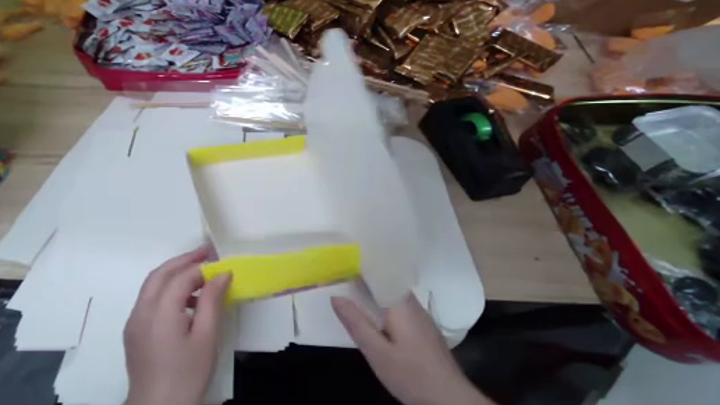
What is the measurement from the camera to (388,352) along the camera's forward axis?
1.183 ft

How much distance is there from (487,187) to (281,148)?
9.19 inches

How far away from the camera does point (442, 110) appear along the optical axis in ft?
1.824

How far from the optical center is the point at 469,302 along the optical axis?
478 millimetres

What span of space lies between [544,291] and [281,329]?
26.6 centimetres

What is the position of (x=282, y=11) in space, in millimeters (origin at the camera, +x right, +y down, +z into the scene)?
(-102, -342, 534)

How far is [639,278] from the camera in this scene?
1.562 ft

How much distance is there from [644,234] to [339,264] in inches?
15.70

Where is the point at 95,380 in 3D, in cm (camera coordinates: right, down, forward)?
(-22.2, 19.3, 38.8)

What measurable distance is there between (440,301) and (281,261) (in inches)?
6.76

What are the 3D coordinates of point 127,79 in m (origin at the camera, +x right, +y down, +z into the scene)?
(-0.299, -0.204, 0.498)

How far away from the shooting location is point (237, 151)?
0.475 meters

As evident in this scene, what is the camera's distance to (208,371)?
33.3 cm

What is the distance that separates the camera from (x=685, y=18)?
70.1cm

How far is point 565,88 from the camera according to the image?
0.674m

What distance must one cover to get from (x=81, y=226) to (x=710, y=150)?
735 mm

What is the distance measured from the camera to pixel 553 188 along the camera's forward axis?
563 millimetres
